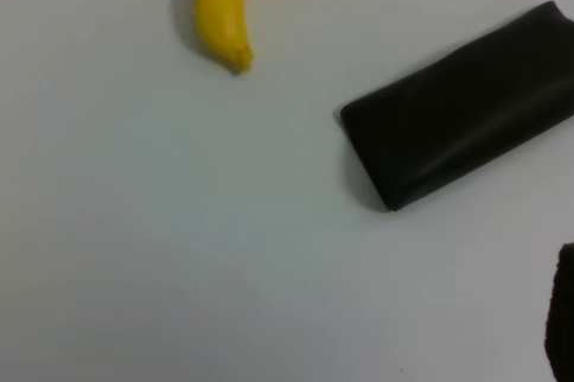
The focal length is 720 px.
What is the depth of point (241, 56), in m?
0.428
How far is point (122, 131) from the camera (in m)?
0.426
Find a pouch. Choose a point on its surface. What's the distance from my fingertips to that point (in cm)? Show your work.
Where the fingertips would meet: pixel (253, 307), depth ≈ 12.0 cm
Pouch: pixel (423, 131), depth ≈ 40.3 cm
Forward = object depth − fingertip depth = 40.3 − 12.0 = 28.3 cm
Right of the fingertips ≈ 10.3 cm
Down from the fingertips ≈ -3.2 cm
Distance = √(forward² + right² + down²) = √(28.3² + 10.3² + (-3.2)²) = 30.3 cm
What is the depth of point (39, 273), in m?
0.391
